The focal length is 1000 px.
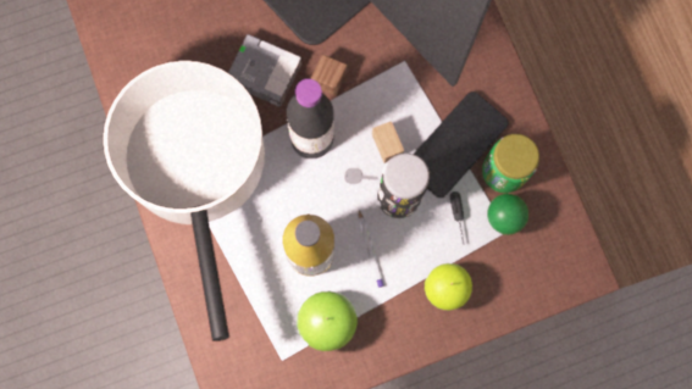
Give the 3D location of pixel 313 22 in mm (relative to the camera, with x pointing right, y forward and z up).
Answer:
(-47, 1433, 248)

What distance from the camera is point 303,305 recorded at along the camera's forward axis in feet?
4.303

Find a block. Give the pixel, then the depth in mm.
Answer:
(387,142), 1370 mm

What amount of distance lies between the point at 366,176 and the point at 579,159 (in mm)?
854

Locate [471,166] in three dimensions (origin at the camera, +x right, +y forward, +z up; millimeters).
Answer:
(176, 1396, 39)

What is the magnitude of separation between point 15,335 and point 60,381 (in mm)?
139

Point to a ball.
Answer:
[508,214]

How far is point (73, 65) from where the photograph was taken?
2.292 m

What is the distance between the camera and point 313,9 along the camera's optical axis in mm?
1437

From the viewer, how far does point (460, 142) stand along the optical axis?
140.1 centimetres

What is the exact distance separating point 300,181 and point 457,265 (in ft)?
0.811

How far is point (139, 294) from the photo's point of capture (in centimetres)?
219.6

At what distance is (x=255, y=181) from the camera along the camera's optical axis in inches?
53.57

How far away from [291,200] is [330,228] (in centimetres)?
15.3

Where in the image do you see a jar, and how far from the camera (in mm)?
(510, 164), 1302 mm

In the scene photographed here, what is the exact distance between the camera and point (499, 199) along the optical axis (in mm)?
1348

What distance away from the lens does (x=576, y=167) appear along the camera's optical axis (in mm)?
2146
